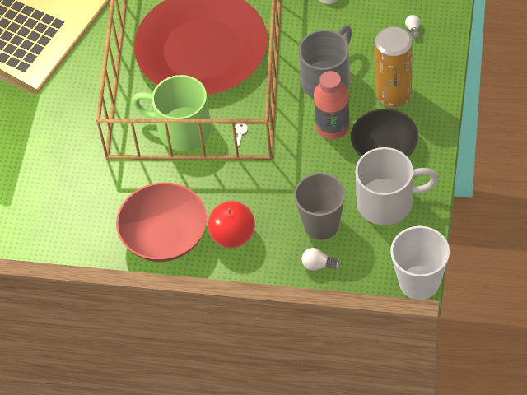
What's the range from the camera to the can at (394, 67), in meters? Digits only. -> 2.50
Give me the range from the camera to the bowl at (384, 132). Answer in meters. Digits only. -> 2.56
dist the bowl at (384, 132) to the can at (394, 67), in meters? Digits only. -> 0.11
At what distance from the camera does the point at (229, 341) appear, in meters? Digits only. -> 2.05
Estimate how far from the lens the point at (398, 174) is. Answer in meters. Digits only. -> 2.50
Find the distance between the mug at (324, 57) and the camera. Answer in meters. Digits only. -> 2.63
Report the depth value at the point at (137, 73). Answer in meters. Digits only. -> 2.65
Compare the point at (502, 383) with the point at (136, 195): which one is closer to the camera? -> point at (136, 195)
